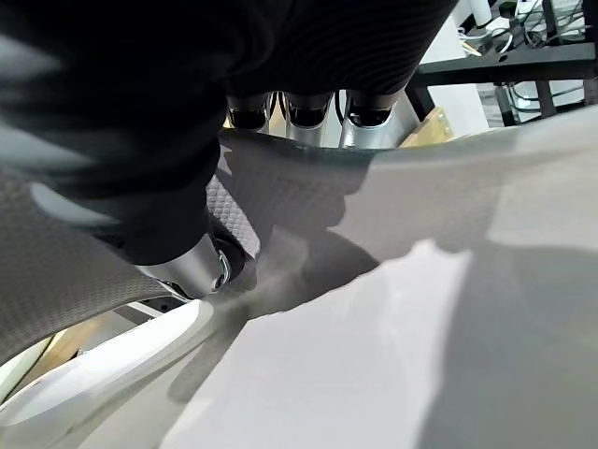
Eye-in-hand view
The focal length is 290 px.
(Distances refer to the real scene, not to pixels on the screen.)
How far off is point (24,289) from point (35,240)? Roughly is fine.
1 inch
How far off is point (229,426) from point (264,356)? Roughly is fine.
1 inch
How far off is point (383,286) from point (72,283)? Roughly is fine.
5 inches
